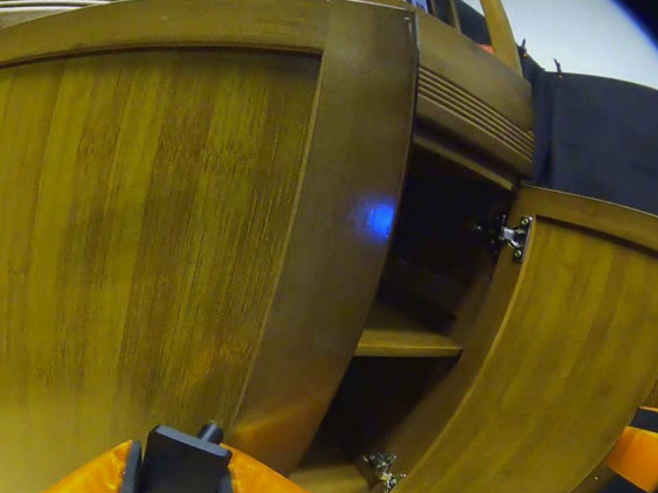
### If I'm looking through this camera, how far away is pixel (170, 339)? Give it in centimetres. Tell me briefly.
Roughly 11.6 centimetres from the viewpoint.

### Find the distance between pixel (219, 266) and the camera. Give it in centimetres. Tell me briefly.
Approximately 11.5 centimetres.

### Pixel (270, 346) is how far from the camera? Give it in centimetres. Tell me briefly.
Its depth is about 11.4 centimetres.

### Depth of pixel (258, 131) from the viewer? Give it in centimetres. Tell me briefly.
Around 11.1 centimetres.

